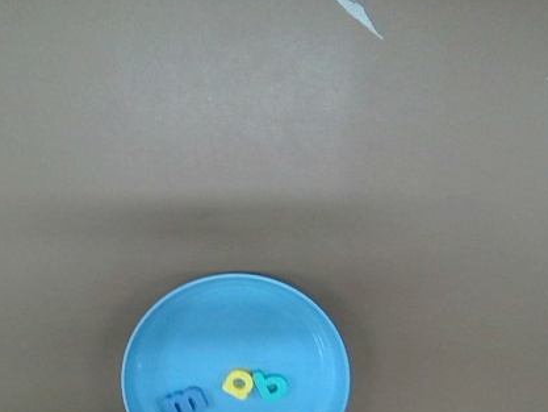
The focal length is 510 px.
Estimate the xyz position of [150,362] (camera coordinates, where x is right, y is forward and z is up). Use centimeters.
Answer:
(-10.9, 43.7, -13.8)

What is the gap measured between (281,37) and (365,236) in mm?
181

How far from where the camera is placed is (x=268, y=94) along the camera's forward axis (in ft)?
1.41

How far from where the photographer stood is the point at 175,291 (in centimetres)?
41.6

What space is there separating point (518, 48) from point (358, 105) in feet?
0.46

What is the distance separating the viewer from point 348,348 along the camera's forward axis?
0.46 metres

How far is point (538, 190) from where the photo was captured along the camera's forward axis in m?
0.46

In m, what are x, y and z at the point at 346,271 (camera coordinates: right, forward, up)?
(0.064, 0.452, -0.059)

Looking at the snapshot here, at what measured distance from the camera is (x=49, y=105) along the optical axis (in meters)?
0.42

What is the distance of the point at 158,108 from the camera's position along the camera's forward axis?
0.43 meters

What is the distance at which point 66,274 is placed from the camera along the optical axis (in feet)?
1.43

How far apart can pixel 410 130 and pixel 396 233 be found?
3.48 inches

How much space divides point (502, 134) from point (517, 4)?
0.343ft

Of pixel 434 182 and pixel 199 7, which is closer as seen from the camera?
pixel 199 7

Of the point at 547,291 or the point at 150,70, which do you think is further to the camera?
the point at 547,291

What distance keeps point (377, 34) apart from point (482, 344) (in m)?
0.29

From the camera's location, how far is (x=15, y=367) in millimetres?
442

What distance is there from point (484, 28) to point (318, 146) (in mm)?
166

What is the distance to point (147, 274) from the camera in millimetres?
441

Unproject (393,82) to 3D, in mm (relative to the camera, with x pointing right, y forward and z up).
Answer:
(99, 437, 102)
